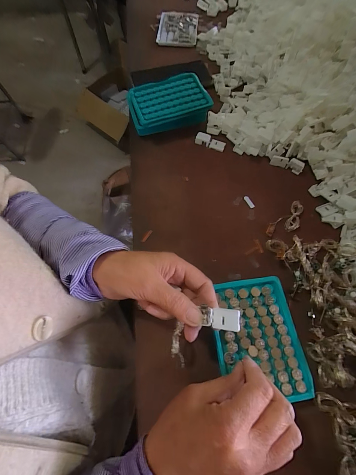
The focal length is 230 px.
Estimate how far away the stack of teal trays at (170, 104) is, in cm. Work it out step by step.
Edges: (130, 115), (208, 93)
Real span ≈ 15.5 cm
Apparent span = √((208 - 130)² + (115 - 93)²) = 81 px
Depth = focal length · real span / apparent span = 230 · 15.5 / 81 = 44.0 cm
